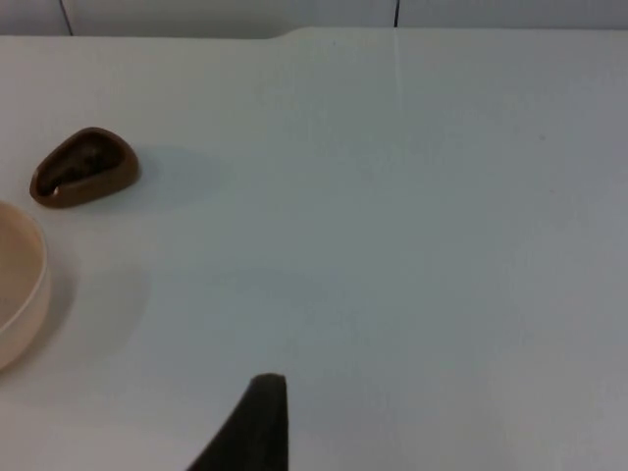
Estimate the distance between the camera and the cup @ column 18, row 285. (Unit: inches)

~18.4 in

between the point at column 622, row 450 and the point at column 138, row 315 which is further from camera

The point at column 138, row 315

Tell me whether the point at column 273, row 346 is closer to the camera than the point at column 130, row 85. Return a boolean.

True

Any idea how far the cup @ column 18, row 285 is from the point at column 219, row 336? (Unit: inches)

~6.5 in

